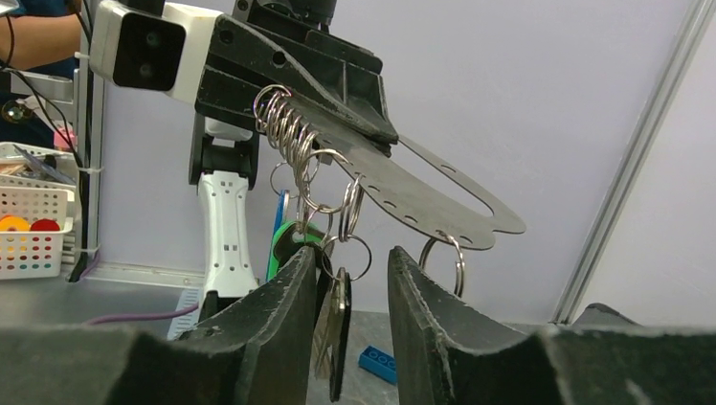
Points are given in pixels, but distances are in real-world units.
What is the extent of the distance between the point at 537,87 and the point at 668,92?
10.88 inches

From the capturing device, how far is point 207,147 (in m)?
0.576

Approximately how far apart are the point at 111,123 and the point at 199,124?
7.36 inches

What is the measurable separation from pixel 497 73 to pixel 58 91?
715 mm

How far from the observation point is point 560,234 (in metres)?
0.908

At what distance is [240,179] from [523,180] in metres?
0.567

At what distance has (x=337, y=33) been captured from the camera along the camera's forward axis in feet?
2.236

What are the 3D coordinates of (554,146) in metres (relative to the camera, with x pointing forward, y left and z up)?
(0.831, -0.396, 0.113)

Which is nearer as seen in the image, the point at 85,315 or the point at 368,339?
the point at 85,315

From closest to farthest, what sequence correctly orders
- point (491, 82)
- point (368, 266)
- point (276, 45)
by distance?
1. point (276, 45)
2. point (491, 82)
3. point (368, 266)

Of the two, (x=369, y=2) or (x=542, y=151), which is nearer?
(x=369, y=2)

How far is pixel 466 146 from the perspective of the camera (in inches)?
31.21

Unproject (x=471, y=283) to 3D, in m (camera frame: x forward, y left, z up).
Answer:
(0.904, -0.249, -0.178)

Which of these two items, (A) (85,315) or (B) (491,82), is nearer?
(A) (85,315)

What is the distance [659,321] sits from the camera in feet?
2.557

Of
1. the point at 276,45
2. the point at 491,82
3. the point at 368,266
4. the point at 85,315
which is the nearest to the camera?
the point at 276,45

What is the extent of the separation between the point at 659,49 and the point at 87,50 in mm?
1001

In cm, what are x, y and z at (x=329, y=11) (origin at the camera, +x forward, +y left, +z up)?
(31.7, 2.1, 14.6)

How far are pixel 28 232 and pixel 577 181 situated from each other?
99.2 cm

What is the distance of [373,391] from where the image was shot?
58.6 cm

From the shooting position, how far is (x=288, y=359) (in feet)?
0.289

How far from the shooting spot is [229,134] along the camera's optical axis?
22.47 inches

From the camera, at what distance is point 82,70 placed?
1.962 ft
